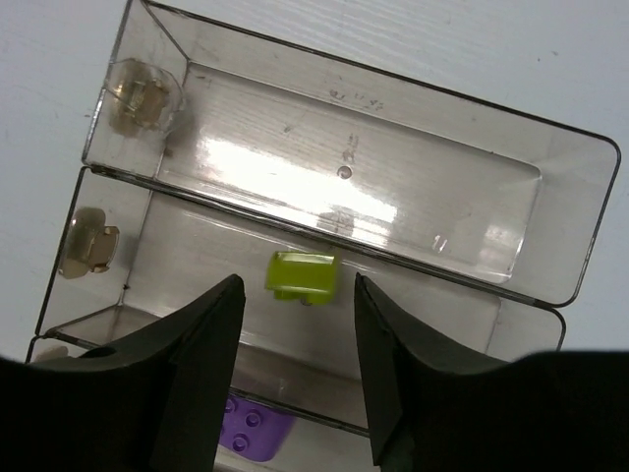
Suppose the gripper picks items starting from the bottom of the frame and working up. Which of the purple lego located at (254, 430) or the green lego located at (305, 275) does it pick second?
The green lego.
If you crop this photo from the bottom edge upward, is the purple lego located at (254, 430) the last of the two to be cut away, compared with the green lego located at (305, 275)?
No.
